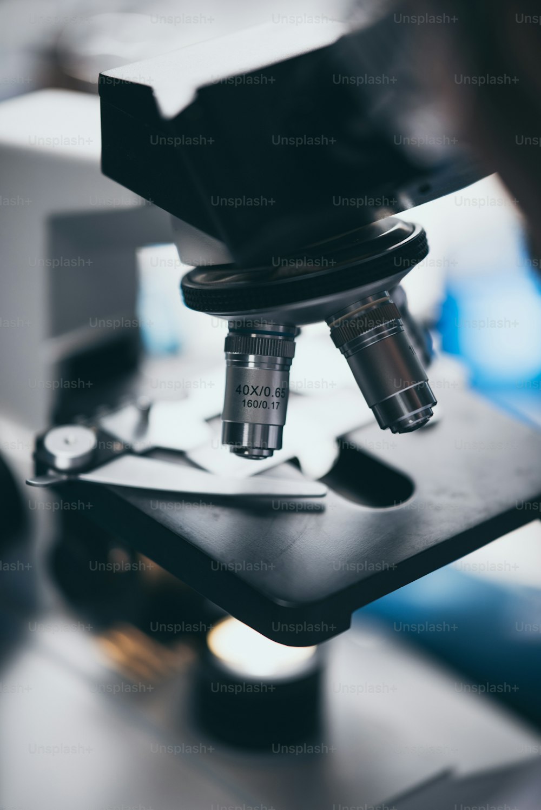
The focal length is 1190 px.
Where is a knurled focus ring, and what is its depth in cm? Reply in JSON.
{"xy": [259, 346], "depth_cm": 38.1}
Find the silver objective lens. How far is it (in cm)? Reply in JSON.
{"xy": [384, 363], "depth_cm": 37.7}
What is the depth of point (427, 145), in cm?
34.8
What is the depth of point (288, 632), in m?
0.383
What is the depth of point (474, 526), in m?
0.423
